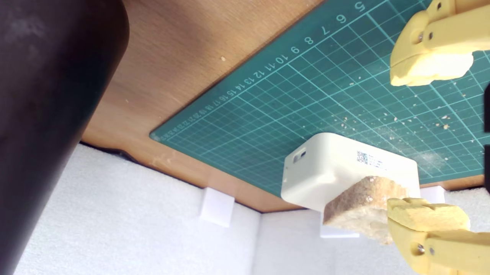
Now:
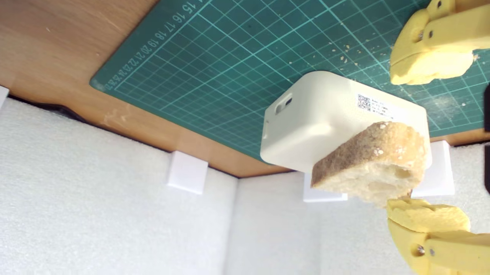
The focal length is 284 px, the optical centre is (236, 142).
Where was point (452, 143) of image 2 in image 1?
[447, 188]
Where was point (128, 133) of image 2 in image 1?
[169, 172]
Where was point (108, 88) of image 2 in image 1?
[163, 139]
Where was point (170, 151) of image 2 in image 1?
[203, 187]
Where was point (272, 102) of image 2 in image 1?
[290, 152]
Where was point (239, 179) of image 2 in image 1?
[261, 214]
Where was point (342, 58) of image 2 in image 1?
[342, 125]
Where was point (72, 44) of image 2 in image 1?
[142, 110]
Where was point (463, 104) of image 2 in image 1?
[446, 158]
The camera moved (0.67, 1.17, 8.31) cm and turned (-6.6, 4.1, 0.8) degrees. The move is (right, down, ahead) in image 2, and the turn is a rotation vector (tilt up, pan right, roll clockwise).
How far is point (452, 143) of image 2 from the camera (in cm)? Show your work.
Match in image 1: (447, 188)
Lens distortion: small
Corrected for the turn = (447, 188) rotated by (6.6, -4.1, -0.8) degrees = (415, 151)
Shift in x = 415 - 452 = -37 px
Pixels from centre = 415 - 236 = 179 px
Depth = (focal length * move right - pixels from centre * move ahead) / shift = (284 * 0.67 - 179 * 8.31) / (-37) = (190.28 - 1487.49) / (-37) = -1297.21 / (-37) = 35.1 cm
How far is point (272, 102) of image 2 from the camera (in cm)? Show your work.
Match in image 1: (290, 152)
Lens distortion: small
Corrected for the turn = (290, 152) rotated by (6.6, -4.1, -0.8) degrees = (269, 119)
Shift in y = 119 - 102 = 17 px
Pixels from centre = 119 - 142 = -23 px
Depth = (focal length * move down - pixels from centre * move ahead) / shift = (284 * 1.17 - (-23) * 8.31) / 17 = (332.28 - (-191.13)) / 17 = 523.41 / 17 = 30.8 cm
